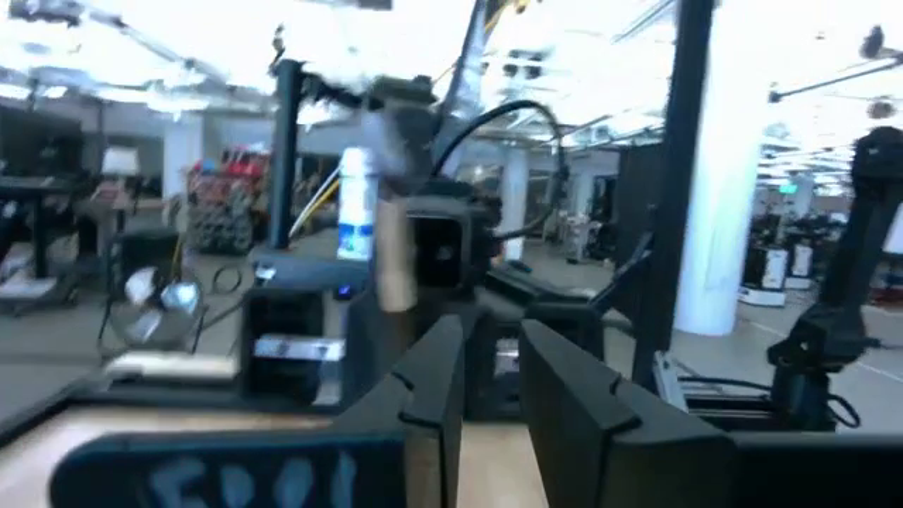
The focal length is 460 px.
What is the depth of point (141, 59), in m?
4.328
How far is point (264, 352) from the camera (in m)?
0.243
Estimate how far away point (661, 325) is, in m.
0.575
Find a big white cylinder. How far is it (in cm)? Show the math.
Position in the image: (356, 167)
Endpoints: (355, 260), (360, 148)
Apparent span = √((360 − 355)² + (260 − 148)²) = 112 px
Actual span ≈ 21.4 cm
Distance = focal length × actual span ÷ apparent span = 460 × 21.4 ÷ 112 = 87.9 cm
